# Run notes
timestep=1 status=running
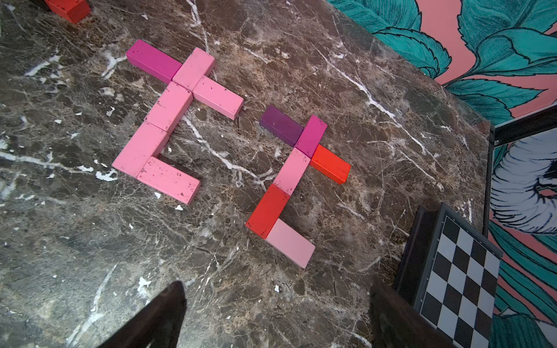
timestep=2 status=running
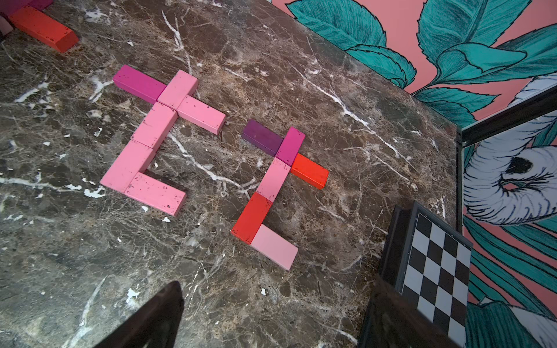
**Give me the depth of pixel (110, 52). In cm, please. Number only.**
29

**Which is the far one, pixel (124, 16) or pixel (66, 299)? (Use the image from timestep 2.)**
pixel (124, 16)

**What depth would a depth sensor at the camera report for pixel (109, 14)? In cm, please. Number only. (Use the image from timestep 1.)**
27

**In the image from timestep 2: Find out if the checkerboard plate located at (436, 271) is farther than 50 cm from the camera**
No.

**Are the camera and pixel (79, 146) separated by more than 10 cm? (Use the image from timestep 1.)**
Yes.

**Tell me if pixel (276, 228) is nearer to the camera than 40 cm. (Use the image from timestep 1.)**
Yes.

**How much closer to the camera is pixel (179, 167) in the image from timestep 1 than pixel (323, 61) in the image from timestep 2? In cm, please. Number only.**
17

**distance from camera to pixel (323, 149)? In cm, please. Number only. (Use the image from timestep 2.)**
35

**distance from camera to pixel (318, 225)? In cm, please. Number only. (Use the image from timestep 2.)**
30

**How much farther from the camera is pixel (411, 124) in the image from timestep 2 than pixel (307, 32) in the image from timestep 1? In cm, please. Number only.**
8

